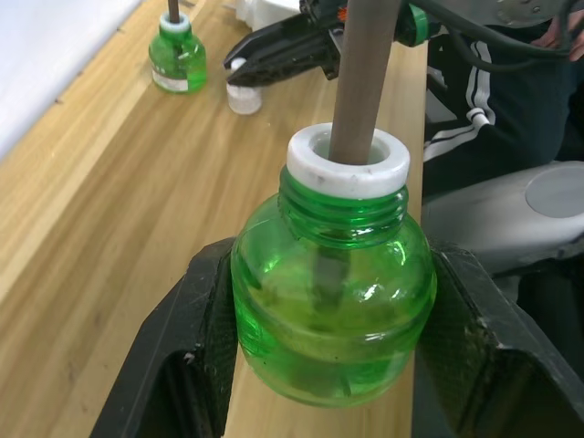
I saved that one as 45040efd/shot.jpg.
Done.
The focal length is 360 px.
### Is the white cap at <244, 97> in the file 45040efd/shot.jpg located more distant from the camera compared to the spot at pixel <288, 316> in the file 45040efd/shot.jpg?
Yes.

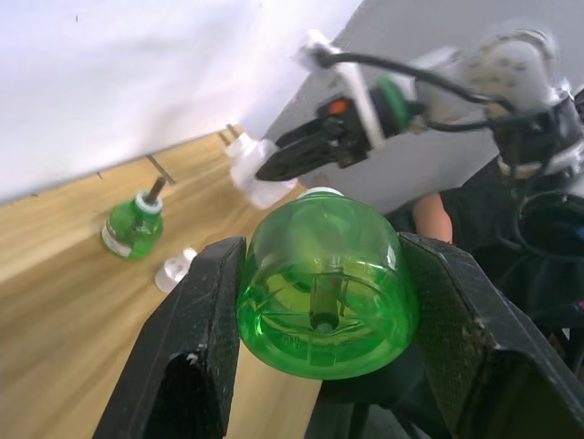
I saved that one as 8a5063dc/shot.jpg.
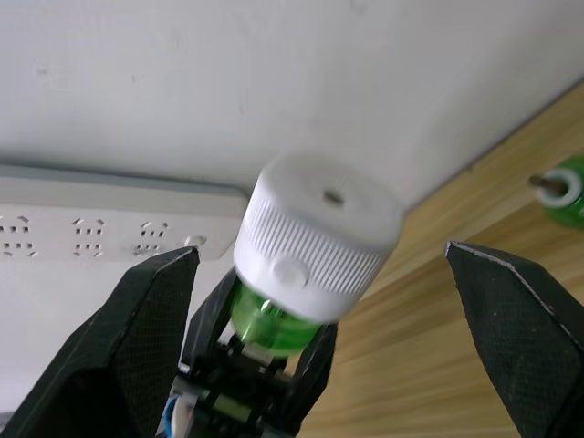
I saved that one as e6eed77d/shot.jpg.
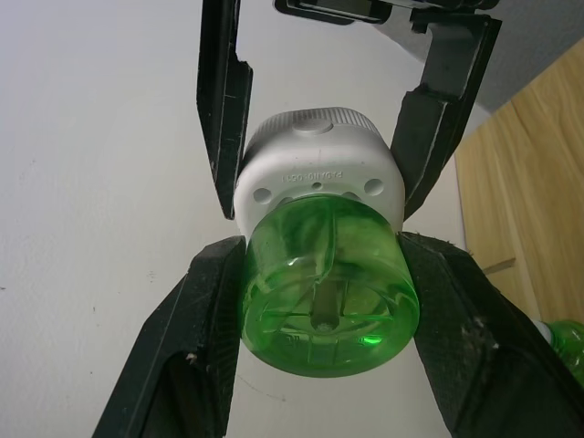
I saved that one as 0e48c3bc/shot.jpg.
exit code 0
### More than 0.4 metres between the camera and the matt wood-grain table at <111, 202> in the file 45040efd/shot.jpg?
No.

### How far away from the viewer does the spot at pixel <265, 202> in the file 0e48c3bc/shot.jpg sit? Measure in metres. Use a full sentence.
The camera sees the spot at pixel <265, 202> in the file 0e48c3bc/shot.jpg at a depth of 0.100 metres.

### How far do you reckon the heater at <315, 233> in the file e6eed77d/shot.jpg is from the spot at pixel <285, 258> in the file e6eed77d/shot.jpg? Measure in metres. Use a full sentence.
The heater at <315, 233> in the file e6eed77d/shot.jpg and the spot at pixel <285, 258> in the file e6eed77d/shot.jpg are 0.014 metres apart.

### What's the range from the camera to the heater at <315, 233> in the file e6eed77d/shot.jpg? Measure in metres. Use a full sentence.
The distance between the lens and the heater at <315, 233> in the file e6eed77d/shot.jpg is 0.108 metres.

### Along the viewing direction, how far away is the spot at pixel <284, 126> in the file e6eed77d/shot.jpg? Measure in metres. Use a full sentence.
The z-distance from the camera to the spot at pixel <284, 126> in the file e6eed77d/shot.jpg is 0.237 metres.

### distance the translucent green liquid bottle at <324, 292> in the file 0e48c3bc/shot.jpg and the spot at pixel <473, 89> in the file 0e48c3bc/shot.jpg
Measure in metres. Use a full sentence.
The spot at pixel <473, 89> in the file 0e48c3bc/shot.jpg lies at a distance from the translucent green liquid bottle at <324, 292> in the file 0e48c3bc/shot.jpg of about 0.075 metres.

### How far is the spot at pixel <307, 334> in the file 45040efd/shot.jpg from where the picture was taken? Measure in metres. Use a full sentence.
From where the picture was taken, the spot at pixel <307, 334> in the file 45040efd/shot.jpg is about 0.068 metres away.

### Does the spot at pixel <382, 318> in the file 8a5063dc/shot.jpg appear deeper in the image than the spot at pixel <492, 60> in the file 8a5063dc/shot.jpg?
No.

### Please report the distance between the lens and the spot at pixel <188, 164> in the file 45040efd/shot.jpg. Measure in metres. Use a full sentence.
From where the picture was taken, the spot at pixel <188, 164> in the file 45040efd/shot.jpg is about 0.275 metres away.

